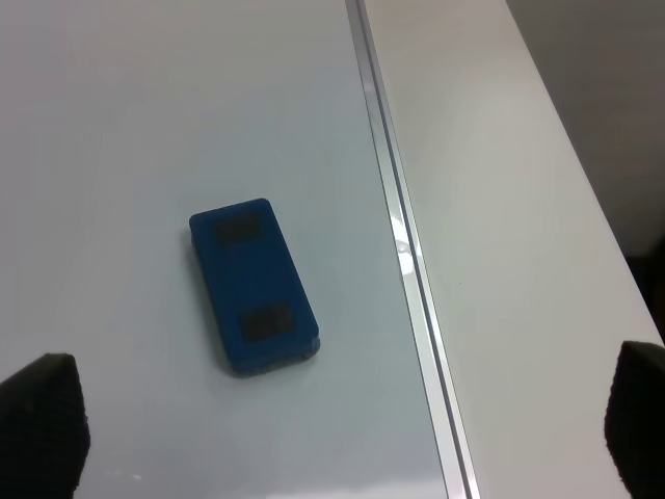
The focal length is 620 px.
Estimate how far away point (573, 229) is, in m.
0.423
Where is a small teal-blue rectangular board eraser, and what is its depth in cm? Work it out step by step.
Position in the image: (266, 322)
Edge pixels: (210, 298), (296, 272)
Size in pixels = √((296 - 210)² + (298 - 272)²) = 90 px
Actual size ≈ 5.2 cm
Distance = focal length · actual size / size in pixels = 620 · 5.2 / 90 = 35.8 cm
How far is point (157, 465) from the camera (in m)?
0.319
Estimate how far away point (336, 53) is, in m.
0.532
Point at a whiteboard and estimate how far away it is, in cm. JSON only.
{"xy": [151, 113], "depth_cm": 48.1}
